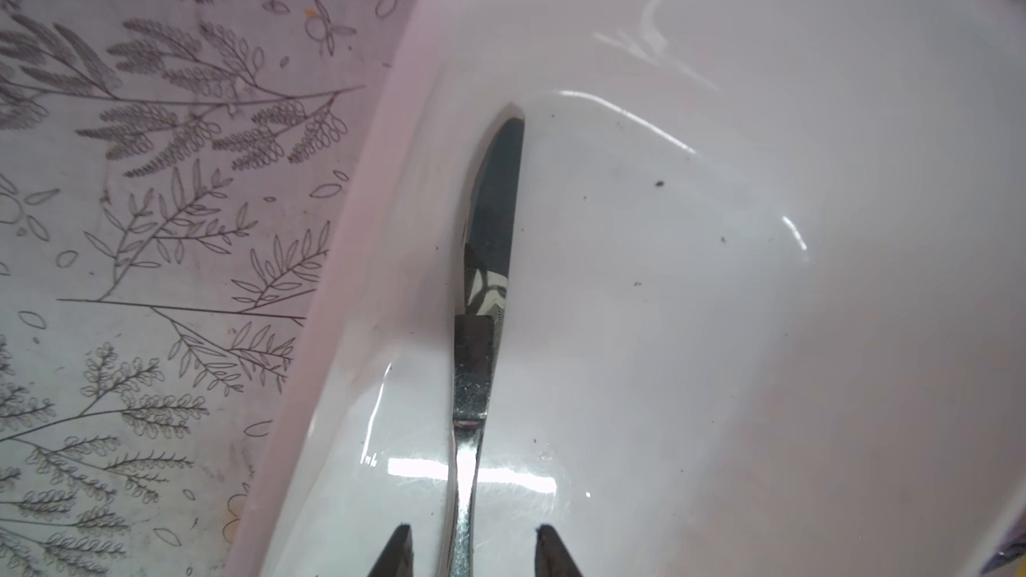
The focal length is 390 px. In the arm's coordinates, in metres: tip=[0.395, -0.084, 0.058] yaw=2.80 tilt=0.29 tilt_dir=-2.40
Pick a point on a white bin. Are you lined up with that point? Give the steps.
White bin: at (719, 51)
Spot straight below the gripper: (455, 447)
Error right in the picture: about 0.085 m
Error up in the picture: about 0.123 m
Picture right, in the arm's axes = (cos(yaw), sin(yaw)) = (cos(2.80), sin(2.80)) = (-0.942, 0.335)
Picture up, in the arm's axes = (-sin(yaw), cos(yaw)) = (-0.335, -0.942)
Move = error right * picture right + error up * picture up = 0.085 * (-0.942, 0.335) + 0.123 * (-0.335, -0.942) = (-0.121, -0.087) m
New position = tip + move = (0.395, -0.084) + (-0.121, -0.087) = (0.274, -0.171) m
Length of the move = sqrt((-0.121)^2 + (-0.087)^2) = 0.149 m
Lined up (within 0.02 m)? 0.149 >= 0.02, so no
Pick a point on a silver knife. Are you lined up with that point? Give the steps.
Silver knife: at (482, 296)
Spot straight below the gripper: (455, 447)
Error right in the picture: about 0.009 m
Error up in the picture: about 0.051 m
Picture right, in the arm's axes = (cos(yaw), sin(yaw)) = (cos(2.80), sin(2.80)) = (-0.942, 0.335)
Picture up, in the arm's axes = (-sin(yaw), cos(yaw)) = (-0.335, -0.942)
Move = error right * picture right + error up * picture up = 0.009 * (-0.942, 0.335) + 0.051 * (-0.335, -0.942) = (-0.026, -0.045) m
New position = tip + move = (0.395, -0.084) + (-0.026, -0.045) = (0.369, -0.129) m
Length of the move = sqrt((-0.026)^2 + (-0.045)^2) = 0.052 m
Lined up (within 0.02 m)? 0.052 >= 0.02, so no
